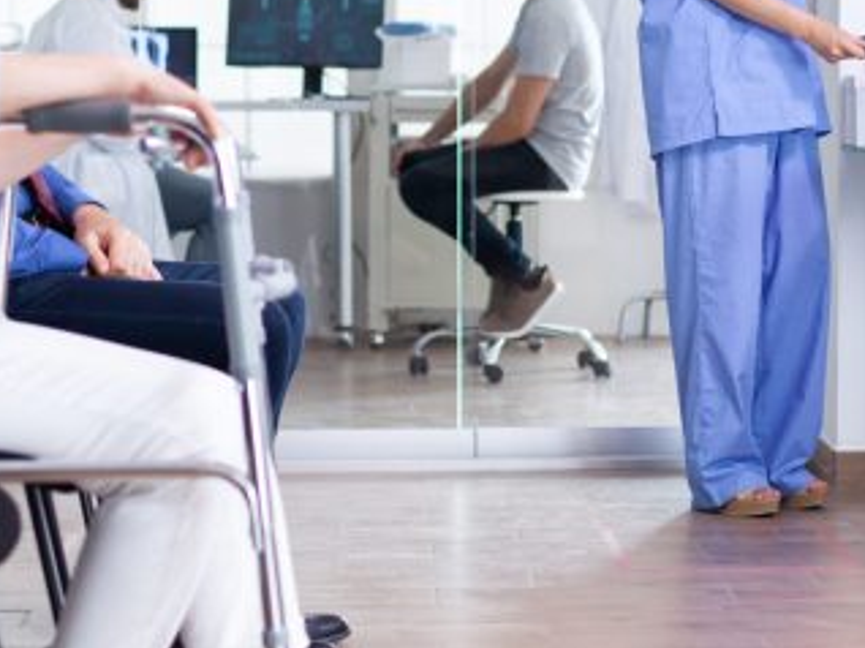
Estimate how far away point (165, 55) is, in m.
5.281
